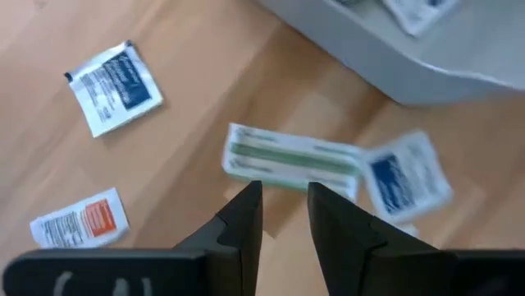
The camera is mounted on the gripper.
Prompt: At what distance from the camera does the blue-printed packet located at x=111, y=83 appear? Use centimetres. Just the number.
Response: 17.6

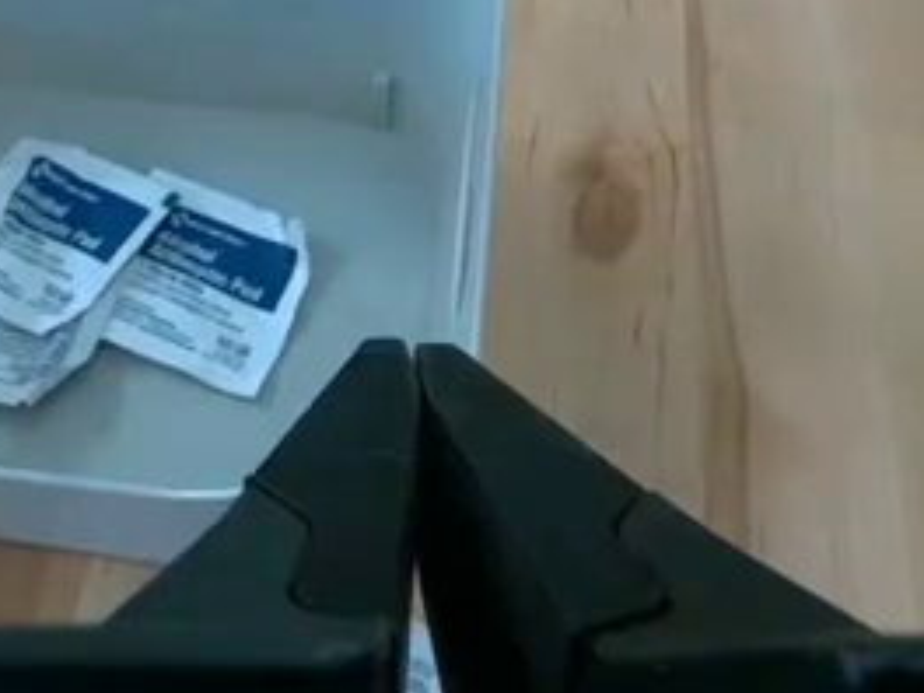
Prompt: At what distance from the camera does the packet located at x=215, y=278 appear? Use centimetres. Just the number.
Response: 27.9

